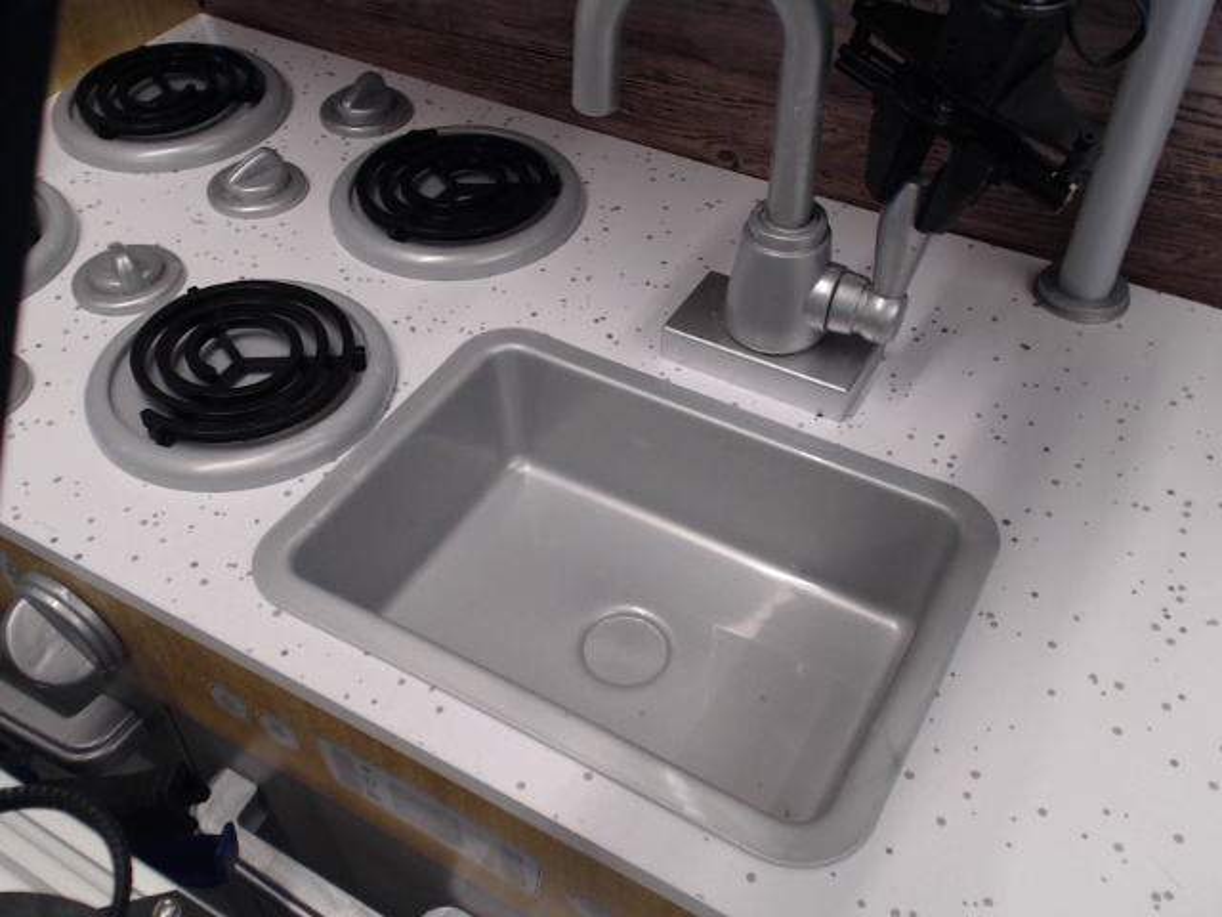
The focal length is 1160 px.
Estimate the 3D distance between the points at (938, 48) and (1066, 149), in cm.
5.5
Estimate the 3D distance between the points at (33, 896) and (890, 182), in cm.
37.3
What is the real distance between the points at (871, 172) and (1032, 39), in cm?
8.7
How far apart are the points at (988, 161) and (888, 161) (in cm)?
4.4
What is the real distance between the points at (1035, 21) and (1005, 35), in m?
0.013
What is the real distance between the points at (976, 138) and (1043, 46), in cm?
3.7
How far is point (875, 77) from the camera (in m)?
0.433
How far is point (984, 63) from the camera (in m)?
0.387
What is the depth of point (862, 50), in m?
0.433
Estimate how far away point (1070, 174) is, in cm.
40.3
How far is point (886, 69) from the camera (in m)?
0.431
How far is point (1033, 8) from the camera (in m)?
0.358
